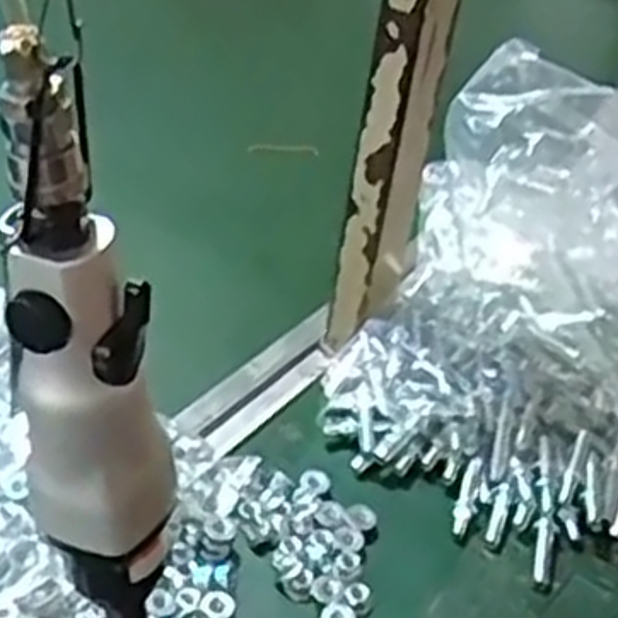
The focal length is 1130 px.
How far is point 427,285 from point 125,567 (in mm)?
317

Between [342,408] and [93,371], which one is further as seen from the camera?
[342,408]

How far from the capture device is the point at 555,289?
0.711 metres

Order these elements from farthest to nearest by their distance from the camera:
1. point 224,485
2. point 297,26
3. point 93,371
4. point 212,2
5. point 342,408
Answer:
point 212,2, point 297,26, point 342,408, point 224,485, point 93,371

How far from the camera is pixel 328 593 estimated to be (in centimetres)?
56.1

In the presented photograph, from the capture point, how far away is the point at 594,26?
4.003 ft

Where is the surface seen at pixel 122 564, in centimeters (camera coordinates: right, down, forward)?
(-7.2, 9.8, 42.9)

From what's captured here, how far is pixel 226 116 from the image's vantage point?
0.963 meters

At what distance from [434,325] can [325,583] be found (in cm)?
18.2

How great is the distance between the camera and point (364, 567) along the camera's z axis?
1.888ft

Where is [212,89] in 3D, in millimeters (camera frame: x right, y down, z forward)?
(-88, -201, 1032)

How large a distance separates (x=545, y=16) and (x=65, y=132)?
1.001 m

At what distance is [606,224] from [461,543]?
11.59 inches

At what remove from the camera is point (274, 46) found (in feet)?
3.415

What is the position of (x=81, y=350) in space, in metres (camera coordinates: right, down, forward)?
(-0.076, 0.014, 0.375)

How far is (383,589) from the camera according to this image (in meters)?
0.571

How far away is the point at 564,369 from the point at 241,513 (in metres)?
0.213

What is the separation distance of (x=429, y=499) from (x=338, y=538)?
0.064m

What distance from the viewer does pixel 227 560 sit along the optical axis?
1.861 feet

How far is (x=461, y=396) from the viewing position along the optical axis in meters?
0.636

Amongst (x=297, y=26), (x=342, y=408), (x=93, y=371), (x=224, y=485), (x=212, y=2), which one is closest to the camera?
(x=93, y=371)

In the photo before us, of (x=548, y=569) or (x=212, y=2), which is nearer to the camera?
(x=548, y=569)

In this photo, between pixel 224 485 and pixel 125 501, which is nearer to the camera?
pixel 125 501
